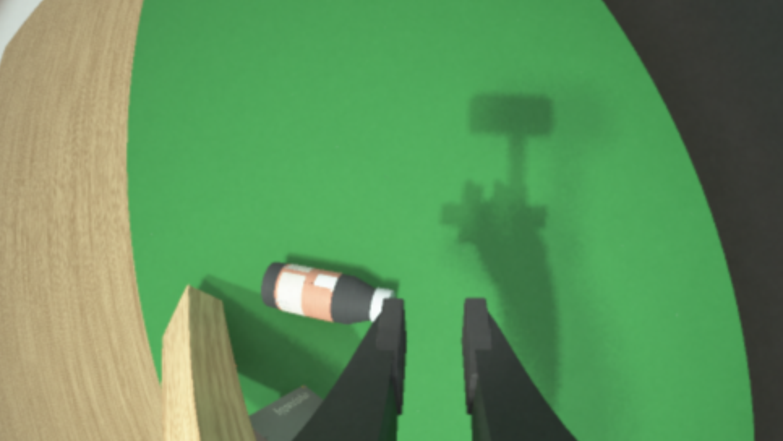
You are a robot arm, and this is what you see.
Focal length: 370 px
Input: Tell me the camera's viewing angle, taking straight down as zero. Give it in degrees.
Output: 15
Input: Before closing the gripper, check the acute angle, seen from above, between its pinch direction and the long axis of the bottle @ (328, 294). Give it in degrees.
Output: 9
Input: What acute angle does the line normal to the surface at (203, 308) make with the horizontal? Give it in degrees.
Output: 0
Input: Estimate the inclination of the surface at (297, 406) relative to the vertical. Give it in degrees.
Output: 0
